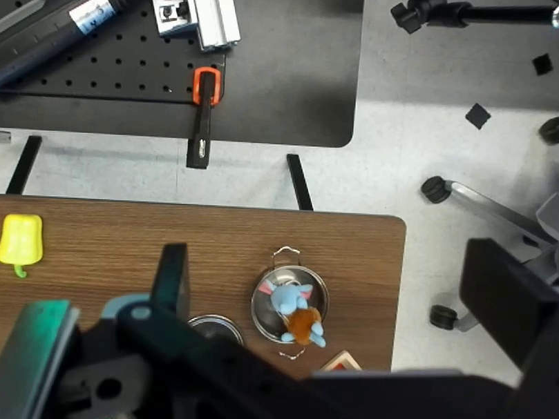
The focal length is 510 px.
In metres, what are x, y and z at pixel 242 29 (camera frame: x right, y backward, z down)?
(-0.045, -0.605, -0.217)

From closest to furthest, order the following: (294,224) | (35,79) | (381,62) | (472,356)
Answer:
(35,79)
(294,224)
(381,62)
(472,356)

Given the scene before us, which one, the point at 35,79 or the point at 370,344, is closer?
the point at 35,79

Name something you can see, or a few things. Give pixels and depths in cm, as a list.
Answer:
- brown wooden rectangular table (97,231): 61.1 cm
- round shiny metal bowl (266,320): 66.4 cm

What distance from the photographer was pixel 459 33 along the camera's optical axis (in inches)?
57.42

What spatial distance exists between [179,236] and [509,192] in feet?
4.01

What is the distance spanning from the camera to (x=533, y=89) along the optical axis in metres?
1.52

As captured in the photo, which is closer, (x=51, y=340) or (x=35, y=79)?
(x=51, y=340)

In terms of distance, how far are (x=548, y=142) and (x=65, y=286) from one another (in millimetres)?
1439

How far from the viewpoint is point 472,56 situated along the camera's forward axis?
1.48m

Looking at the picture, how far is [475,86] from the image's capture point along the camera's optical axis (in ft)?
4.89

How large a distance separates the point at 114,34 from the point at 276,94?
203 millimetres

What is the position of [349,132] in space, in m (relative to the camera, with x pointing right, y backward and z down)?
(0.088, -0.649, -0.097)

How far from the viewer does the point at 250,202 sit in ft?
4.73

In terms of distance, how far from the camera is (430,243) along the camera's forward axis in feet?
5.01

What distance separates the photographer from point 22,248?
1.893ft

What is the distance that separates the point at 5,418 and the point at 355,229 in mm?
613

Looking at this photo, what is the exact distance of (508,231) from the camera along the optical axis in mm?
1570
